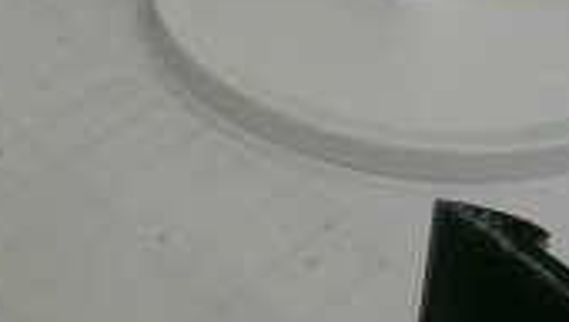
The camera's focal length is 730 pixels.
1. How far would I have to move to get from the point at (503,68) to the point at (98,176) in a straight line?
A: 0.07 m B: 0.32 m C: 0.03 m D: 0.15 m
D: 0.15 m
2. How far is the point at (319,98) away from the point at (279,236)? Round it.
0.06 m
3. Estimate the camera's range to the point at (165,303).
A: 0.31 m B: 0.08 m C: 0.13 m D: 0.20 m
D: 0.20 m
4. Measure the straight-line distance from the point at (15,206) to the point at (28,229). Round it.
0.01 m
5. please estimate depth for the point at (28,229)
A: 0.21 m B: 0.10 m
A: 0.21 m
6. camera to the point at (319,98) distance pls
A: 0.26 m B: 0.38 m C: 0.17 m D: 0.58 m
A: 0.26 m
